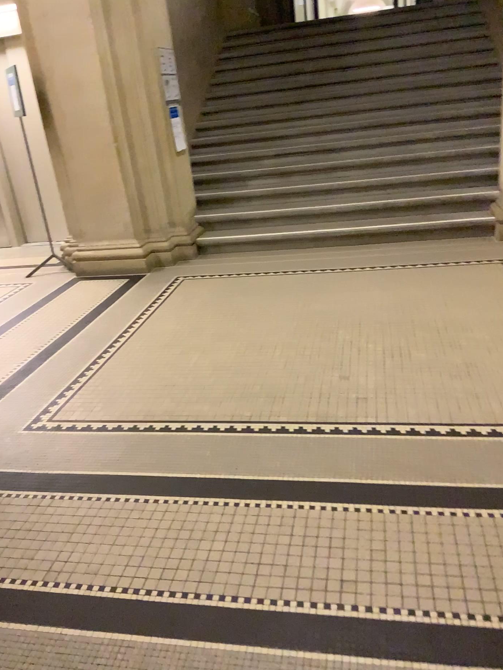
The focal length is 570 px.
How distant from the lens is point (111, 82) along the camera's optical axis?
15.6 ft

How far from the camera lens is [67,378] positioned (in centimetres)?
327

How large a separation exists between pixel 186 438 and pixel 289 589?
98 cm

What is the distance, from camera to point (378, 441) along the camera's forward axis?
7.87ft

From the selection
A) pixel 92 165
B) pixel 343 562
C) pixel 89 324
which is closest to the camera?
pixel 343 562

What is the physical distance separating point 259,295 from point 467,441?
88.0 inches

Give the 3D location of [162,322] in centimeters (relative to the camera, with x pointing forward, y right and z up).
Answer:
(396, -62, 9)

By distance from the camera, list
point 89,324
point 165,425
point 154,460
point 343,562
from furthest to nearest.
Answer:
point 89,324 → point 165,425 → point 154,460 → point 343,562

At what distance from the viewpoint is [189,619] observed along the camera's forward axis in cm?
167

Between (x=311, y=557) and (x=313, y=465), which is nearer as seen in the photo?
(x=311, y=557)

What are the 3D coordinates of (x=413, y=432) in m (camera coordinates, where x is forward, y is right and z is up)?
(2.42, 0.69, -0.41)

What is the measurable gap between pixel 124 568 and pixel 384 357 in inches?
69.5

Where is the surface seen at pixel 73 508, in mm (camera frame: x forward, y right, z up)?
(2200, -683, -666)

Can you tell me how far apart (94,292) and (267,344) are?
78.7 inches

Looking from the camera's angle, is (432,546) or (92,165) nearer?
(432,546)

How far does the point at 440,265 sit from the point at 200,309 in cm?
190

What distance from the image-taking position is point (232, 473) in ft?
7.55

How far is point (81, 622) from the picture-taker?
1.72 m

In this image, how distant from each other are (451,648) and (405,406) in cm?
123

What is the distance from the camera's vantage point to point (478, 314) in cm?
348

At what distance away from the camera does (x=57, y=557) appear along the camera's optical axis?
1.97 meters

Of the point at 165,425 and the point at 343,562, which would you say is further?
the point at 165,425

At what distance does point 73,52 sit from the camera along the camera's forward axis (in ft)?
15.1
